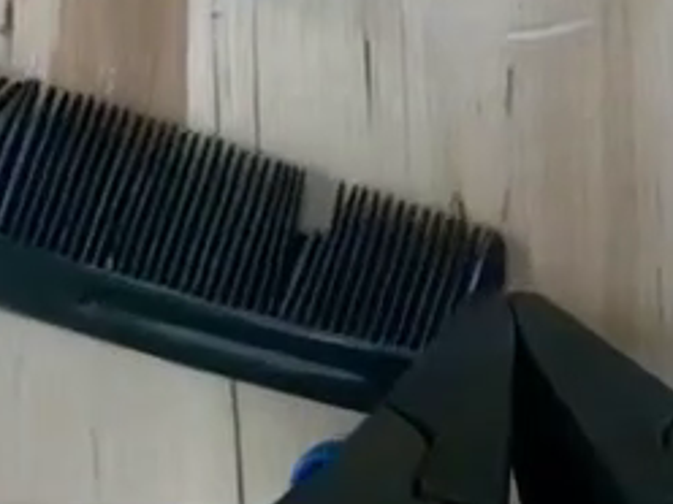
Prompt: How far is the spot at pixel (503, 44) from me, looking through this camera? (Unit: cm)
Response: about 10.3 cm

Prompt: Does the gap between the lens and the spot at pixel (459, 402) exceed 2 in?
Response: yes

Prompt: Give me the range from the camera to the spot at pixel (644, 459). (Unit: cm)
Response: about 6.5 cm

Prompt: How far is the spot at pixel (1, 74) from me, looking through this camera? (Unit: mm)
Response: about 114 mm

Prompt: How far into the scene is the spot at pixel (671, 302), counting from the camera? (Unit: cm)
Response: about 10.3 cm

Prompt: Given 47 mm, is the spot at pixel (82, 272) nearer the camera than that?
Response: no

